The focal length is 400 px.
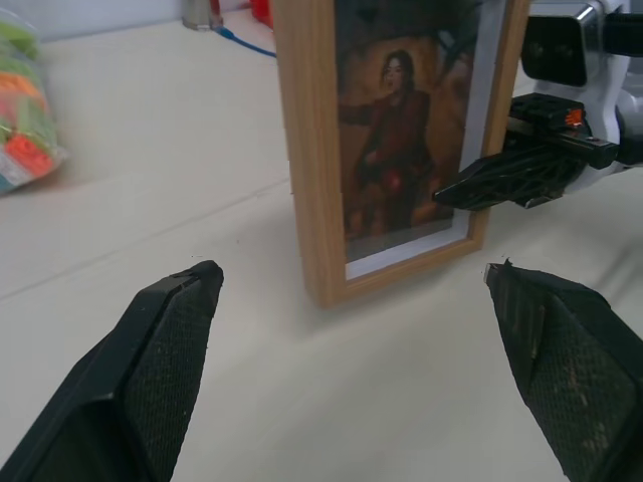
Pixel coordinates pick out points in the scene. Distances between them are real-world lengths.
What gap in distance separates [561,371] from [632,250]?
301 mm

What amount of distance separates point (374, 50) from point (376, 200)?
0.07 meters

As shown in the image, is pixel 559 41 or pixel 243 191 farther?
pixel 243 191

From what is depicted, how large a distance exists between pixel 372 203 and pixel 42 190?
298mm

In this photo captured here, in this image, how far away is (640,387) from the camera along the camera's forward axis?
5.5 cm

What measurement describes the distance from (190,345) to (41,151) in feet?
1.13

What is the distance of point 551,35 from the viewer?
0.662ft

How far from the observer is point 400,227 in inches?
8.75

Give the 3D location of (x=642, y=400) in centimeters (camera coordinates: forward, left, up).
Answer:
(5.6, -4.6, -2.3)

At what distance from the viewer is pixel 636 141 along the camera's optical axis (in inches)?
8.71

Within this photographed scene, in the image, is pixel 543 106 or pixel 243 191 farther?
pixel 243 191

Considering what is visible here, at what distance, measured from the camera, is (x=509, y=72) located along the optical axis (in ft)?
0.62

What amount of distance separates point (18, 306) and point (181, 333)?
25.3 cm

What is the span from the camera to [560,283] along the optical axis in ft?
0.26

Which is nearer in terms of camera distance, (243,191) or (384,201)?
(384,201)

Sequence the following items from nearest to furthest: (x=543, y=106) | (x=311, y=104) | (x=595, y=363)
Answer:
(x=595, y=363)
(x=311, y=104)
(x=543, y=106)

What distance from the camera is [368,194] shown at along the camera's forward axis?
7.93 inches

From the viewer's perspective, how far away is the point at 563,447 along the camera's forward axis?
0.07 metres

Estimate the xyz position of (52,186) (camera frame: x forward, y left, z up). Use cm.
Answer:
(34.1, 23.4, 5.0)

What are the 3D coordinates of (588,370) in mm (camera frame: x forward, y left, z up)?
(64, -44, -21)

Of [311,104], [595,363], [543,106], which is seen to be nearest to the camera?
[595,363]

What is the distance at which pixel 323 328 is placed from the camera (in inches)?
9.36

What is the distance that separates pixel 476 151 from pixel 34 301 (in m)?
0.29
